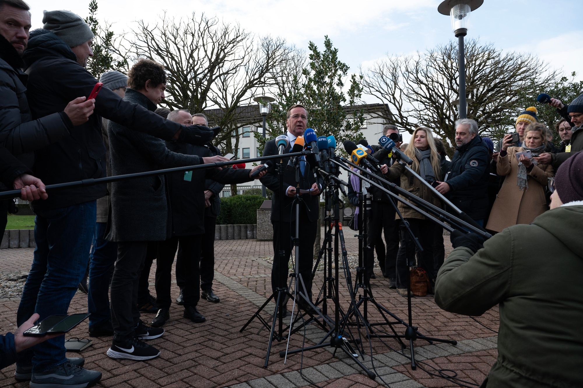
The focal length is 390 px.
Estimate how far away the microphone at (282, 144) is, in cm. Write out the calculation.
Edges: (282, 134), (282, 154)
Real span parallel to the image plane ~ 17.5 cm
Apparent span = 154 - 134 = 20 px
Distance = focal length * real span / apparent span = 390 * 17.5 / 20 = 341.2 cm
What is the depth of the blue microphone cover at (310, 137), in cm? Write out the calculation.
Edges: (306, 128), (310, 143)
Real span parallel to the image plane ~ 12.3 cm
Apparent span = sqrt((310 - 306)**2 + (143 - 128)**2) = 16 px
Distance = focal length * real span / apparent span = 390 * 12.3 / 16 = 299.8 cm
